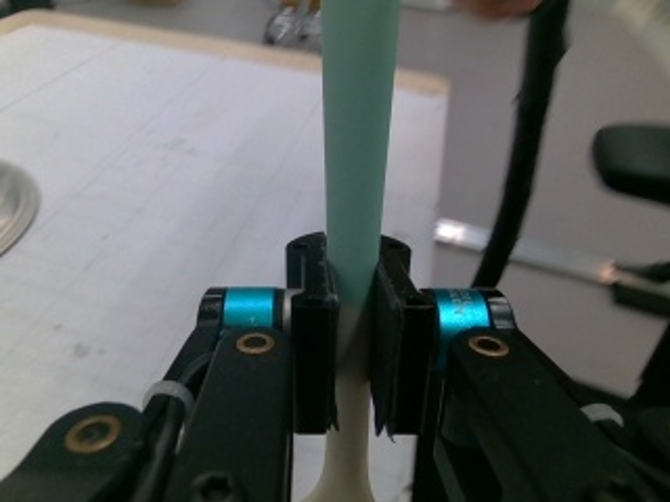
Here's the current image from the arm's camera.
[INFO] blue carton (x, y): No blue carton in this image
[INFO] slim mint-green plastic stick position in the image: 359,134
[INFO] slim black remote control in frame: No
